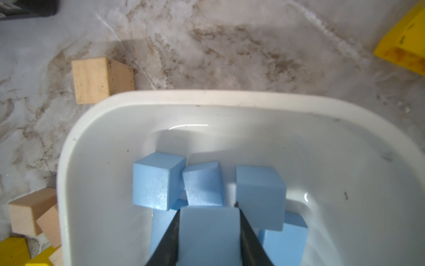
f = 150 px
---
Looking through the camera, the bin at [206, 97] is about 2.3 in away.
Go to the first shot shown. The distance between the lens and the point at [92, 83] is 4.2 in.
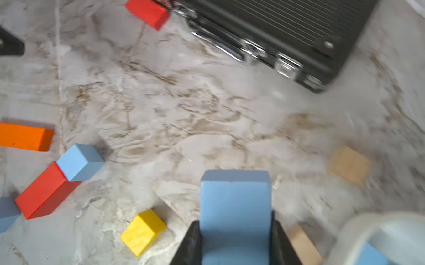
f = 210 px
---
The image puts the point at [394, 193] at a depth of 8.7 in.
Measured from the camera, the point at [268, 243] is 3.3 in away.
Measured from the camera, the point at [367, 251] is 7.6 in away.
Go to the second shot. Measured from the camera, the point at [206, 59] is 11.4 in away.
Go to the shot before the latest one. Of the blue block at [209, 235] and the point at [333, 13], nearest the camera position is the blue block at [209, 235].
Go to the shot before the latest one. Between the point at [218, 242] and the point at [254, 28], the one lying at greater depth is the point at [254, 28].
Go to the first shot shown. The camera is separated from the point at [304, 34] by 4.2 in.
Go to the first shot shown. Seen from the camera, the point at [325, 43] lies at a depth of 4.1 in.
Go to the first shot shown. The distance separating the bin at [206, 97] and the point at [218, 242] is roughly 2.4 in.
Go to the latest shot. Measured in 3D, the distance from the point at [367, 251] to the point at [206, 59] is 10.6 in.
